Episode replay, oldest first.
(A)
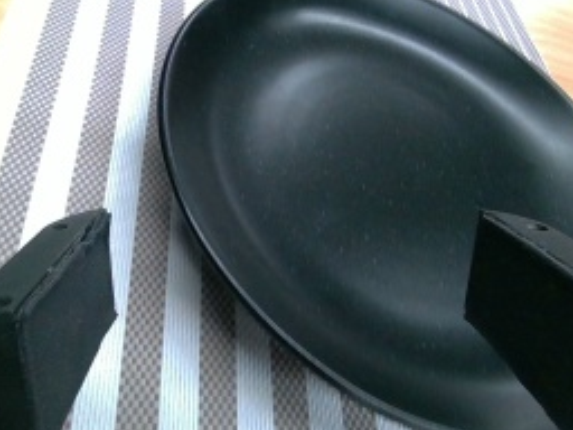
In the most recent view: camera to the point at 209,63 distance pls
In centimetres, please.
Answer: 18.4
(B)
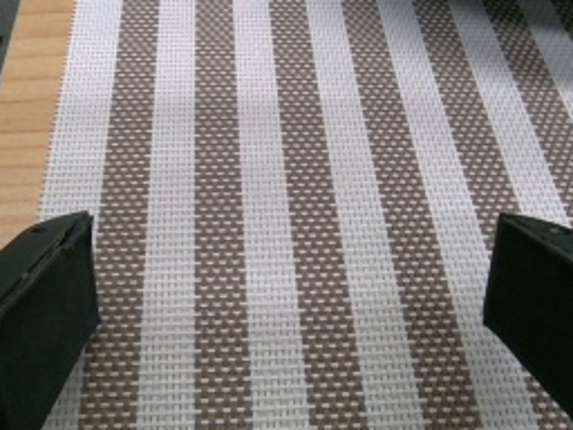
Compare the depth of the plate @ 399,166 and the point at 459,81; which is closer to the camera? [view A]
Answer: plate @ 399,166
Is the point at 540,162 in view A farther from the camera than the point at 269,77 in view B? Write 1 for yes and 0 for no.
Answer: 1
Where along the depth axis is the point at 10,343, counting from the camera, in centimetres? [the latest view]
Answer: 6.1
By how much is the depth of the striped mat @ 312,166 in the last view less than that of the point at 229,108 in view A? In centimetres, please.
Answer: 6.5
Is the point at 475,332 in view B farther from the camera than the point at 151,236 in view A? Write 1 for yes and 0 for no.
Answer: 0
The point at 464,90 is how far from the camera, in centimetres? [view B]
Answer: 14.0
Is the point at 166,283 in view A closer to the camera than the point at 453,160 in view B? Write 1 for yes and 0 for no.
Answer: 0
